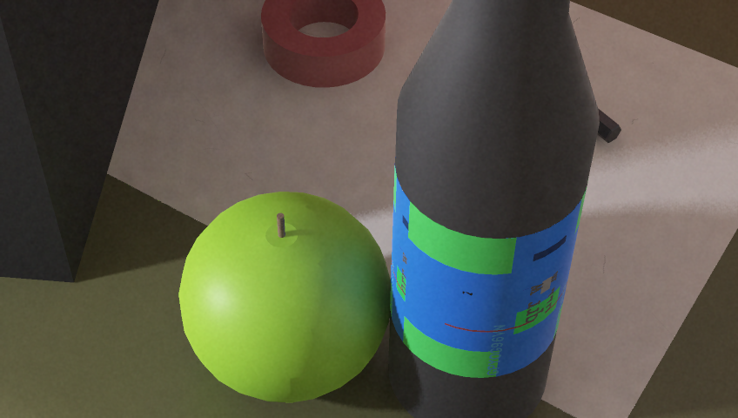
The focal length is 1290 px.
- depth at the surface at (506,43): 34 cm
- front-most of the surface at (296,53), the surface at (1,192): The surface at (1,192)
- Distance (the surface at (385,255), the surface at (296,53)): 11 cm
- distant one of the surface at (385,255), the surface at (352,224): The surface at (385,255)
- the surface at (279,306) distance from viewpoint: 43 cm
